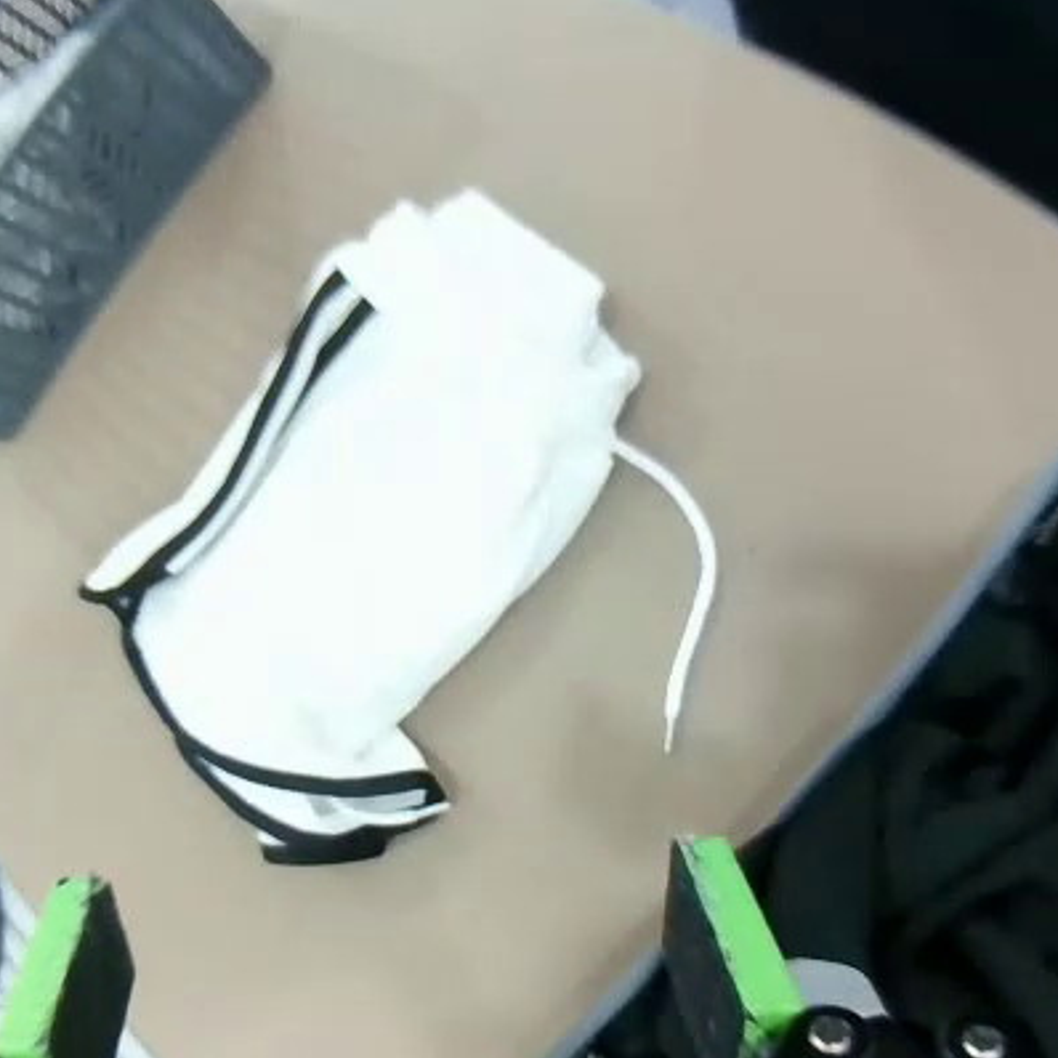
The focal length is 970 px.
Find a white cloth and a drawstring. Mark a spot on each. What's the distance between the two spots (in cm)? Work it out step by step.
White cloth: pixel (413, 463), depth ≈ 41.2 cm
Drawstring: pixel (626, 450), depth ≈ 39.3 cm
Offset across the image ≈ 8.9 cm
Depth offset = 41.2 - 39.3 = 1.9 cm
Distance = √(offset across the image² + depth offset²) = √(8.9² + 1.9²) = 9.1 cm
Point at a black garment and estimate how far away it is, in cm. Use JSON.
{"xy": [1019, 851], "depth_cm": 20.5}
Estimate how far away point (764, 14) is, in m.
0.46
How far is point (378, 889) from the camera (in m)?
0.43
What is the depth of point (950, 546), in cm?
35.2
